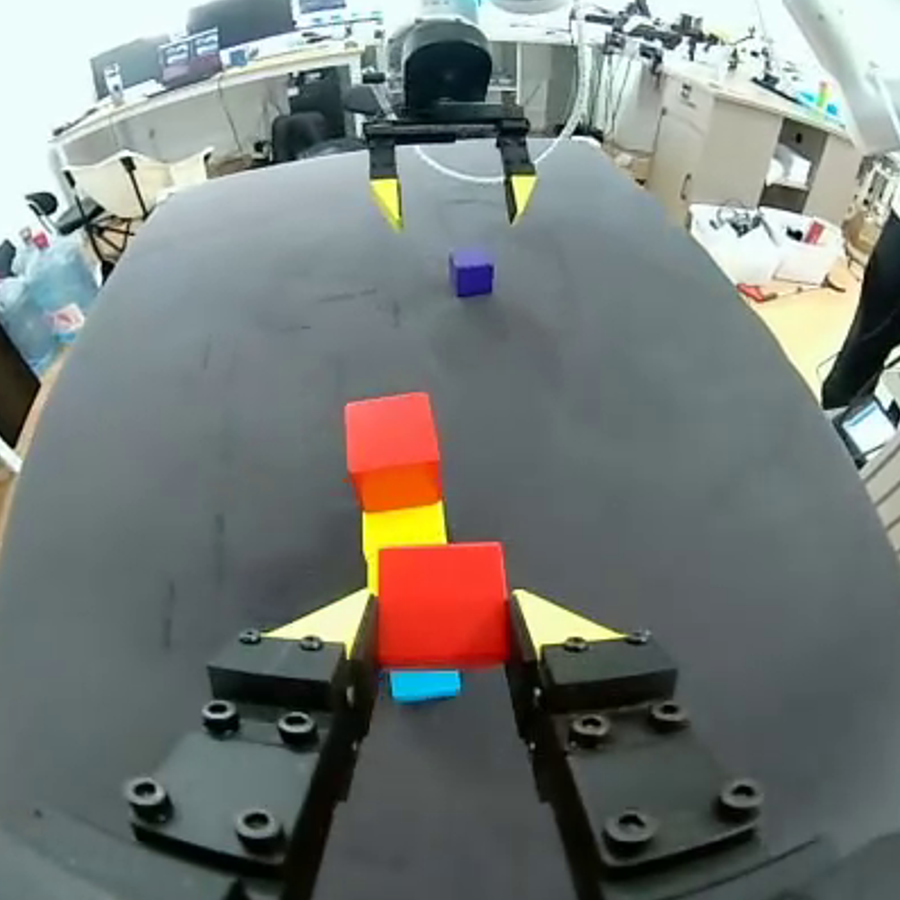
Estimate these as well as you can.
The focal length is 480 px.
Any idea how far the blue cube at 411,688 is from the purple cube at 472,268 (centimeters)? 30.7 cm
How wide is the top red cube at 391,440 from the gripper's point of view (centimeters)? 3.0 cm
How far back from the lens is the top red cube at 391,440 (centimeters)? 15.9 cm
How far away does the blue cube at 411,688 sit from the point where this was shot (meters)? 0.186 m
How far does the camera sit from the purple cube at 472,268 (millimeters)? 374 mm
